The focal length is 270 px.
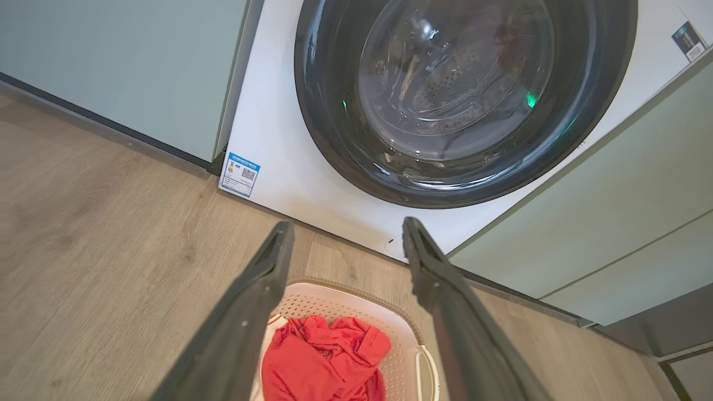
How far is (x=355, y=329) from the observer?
1.719ft

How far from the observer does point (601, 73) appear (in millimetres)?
376

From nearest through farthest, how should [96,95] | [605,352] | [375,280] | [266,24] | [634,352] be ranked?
1. [266,24]
2. [96,95]
3. [375,280]
4. [605,352]
5. [634,352]

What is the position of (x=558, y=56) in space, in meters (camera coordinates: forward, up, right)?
(0.384, 0.198, 0.295)

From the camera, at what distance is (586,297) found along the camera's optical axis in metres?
0.91

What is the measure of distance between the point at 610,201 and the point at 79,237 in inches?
42.99

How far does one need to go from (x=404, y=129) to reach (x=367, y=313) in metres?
0.36

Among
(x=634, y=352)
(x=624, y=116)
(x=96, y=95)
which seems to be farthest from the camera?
(x=634, y=352)

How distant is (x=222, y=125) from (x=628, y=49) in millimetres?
669

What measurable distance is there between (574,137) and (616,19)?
172mm

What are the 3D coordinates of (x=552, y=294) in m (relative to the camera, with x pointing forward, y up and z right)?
(0.900, -0.346, 0.666)

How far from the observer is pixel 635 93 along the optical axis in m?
0.42

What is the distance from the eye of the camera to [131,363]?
0.40m

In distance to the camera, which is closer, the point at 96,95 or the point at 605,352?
the point at 96,95

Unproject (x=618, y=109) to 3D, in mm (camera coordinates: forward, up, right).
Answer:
(443, 140, 445)

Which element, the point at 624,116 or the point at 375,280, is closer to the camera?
the point at 624,116

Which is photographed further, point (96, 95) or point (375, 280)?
point (375, 280)

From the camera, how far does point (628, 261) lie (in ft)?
2.52

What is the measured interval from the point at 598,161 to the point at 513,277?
1.458 feet

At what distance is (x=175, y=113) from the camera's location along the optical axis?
53.2 centimetres

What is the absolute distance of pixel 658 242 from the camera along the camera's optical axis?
70.6cm

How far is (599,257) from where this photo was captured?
2.467 ft

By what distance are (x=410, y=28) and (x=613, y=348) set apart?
1522mm
